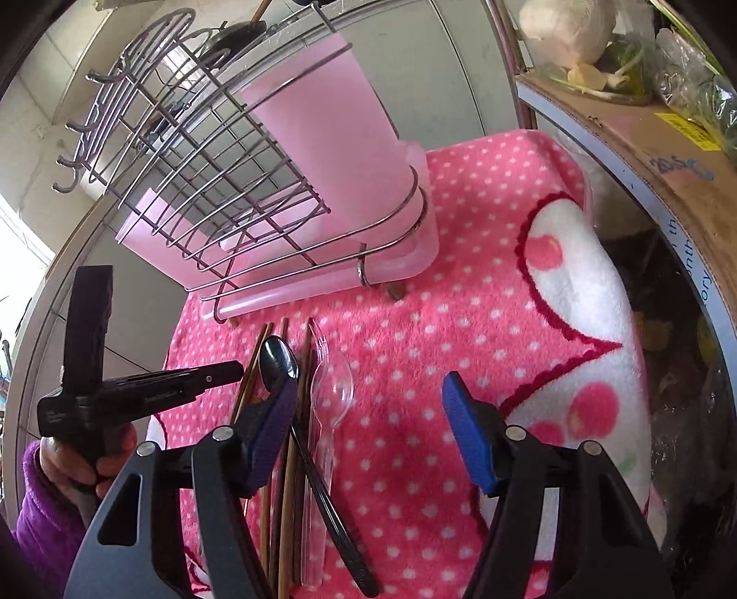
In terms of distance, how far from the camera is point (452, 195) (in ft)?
0.762

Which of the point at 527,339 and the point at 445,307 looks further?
the point at 445,307

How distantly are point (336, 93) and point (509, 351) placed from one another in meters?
0.162

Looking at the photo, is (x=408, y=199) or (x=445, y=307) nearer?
(x=408, y=199)

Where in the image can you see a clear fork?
[320, 343]

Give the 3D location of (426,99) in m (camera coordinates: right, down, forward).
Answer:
(0.179, -0.652, 0.719)

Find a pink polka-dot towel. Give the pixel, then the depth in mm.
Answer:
(461, 332), 171 mm

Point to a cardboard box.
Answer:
(645,138)

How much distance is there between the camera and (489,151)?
23.0cm

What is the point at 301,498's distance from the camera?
0.155 m

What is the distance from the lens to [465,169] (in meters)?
0.238

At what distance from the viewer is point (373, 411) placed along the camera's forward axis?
0.170 meters

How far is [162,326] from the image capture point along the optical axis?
2.613 ft

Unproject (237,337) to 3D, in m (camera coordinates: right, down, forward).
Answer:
(-0.141, 0.035, 0.277)

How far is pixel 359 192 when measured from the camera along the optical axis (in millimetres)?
150

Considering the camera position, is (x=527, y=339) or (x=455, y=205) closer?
(x=527, y=339)

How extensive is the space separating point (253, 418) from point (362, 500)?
0.346 feet

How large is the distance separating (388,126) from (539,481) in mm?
164

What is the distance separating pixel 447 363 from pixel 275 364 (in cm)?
12.6

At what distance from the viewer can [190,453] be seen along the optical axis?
6.6cm

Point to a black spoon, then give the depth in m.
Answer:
(279, 357), 0.207 m

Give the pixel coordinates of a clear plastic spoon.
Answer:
[332,387]
